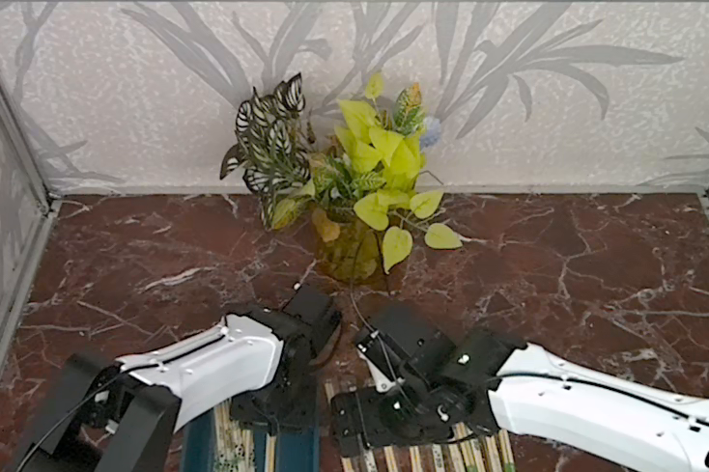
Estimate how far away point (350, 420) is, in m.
0.76
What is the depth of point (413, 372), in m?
0.66
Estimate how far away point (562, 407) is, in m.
0.55
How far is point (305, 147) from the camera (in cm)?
104.4
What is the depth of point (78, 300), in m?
1.09
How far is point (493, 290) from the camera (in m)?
1.10
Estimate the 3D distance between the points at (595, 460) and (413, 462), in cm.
23.9
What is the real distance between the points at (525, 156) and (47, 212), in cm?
83.7
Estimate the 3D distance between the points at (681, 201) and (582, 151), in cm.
19.5
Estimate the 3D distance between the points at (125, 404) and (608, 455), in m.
0.37
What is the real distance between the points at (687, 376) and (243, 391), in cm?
67.2
